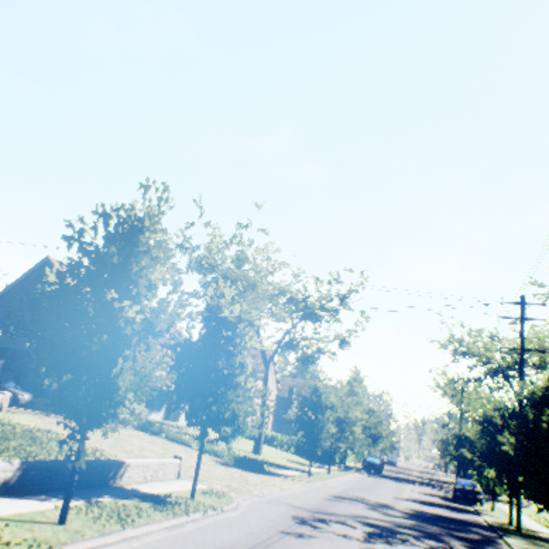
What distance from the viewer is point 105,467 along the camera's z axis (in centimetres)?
1328

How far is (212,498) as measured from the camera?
48.2 feet

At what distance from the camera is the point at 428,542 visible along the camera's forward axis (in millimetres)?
15673

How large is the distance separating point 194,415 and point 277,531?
159 inches

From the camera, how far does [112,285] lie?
10.0 m

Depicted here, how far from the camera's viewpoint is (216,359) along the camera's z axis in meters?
14.3

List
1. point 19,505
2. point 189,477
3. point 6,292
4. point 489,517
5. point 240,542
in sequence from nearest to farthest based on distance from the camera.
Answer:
1. point 19,505
2. point 240,542
3. point 189,477
4. point 489,517
5. point 6,292

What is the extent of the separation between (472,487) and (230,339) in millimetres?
28127

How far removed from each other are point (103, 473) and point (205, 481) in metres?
6.32

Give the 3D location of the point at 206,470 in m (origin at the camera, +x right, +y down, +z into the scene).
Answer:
(-3.48, 9.92, 21.75)

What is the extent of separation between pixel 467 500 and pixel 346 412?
393 inches

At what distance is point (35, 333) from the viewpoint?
9.30 m

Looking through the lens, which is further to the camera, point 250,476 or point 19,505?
point 250,476

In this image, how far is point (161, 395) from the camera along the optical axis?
42.6 metres

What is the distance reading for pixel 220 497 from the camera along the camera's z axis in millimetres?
15026

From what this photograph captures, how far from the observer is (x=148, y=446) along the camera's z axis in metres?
23.7

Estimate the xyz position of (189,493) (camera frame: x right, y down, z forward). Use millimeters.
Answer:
(-2971, 7602, 14849)

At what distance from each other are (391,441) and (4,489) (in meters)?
77.2

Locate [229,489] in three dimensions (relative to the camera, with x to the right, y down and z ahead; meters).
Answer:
(-1.93, 8.87, 17.87)

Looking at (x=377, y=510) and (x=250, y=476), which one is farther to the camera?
(x=250, y=476)

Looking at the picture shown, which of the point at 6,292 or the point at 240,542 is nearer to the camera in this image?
the point at 240,542

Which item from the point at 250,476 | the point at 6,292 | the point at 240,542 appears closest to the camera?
the point at 240,542

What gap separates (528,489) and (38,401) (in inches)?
1148
